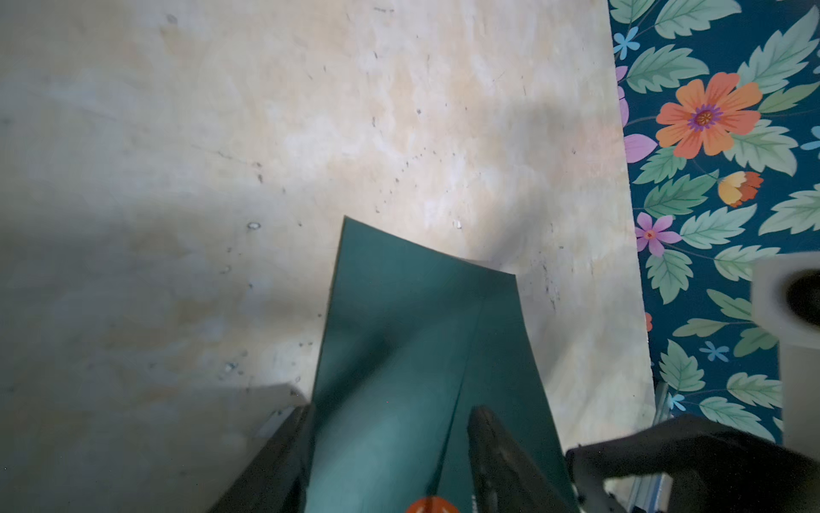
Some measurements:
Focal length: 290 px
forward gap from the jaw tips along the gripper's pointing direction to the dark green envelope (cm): 4.0
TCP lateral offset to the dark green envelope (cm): 1.2 to the right
